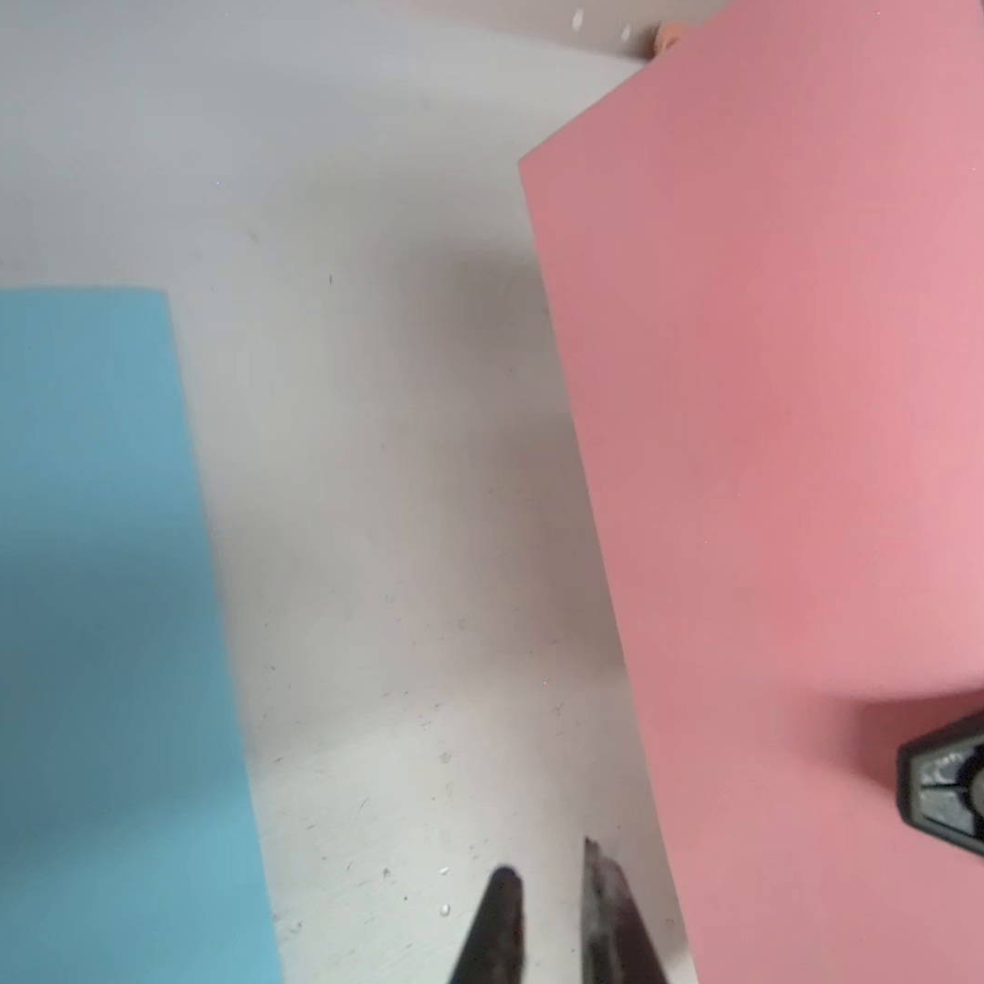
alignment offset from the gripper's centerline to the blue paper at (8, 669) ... left 16.9 cm / down 3.3 cm
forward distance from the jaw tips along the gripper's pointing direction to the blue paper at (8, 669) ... 9.2 cm
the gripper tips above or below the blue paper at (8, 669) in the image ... below
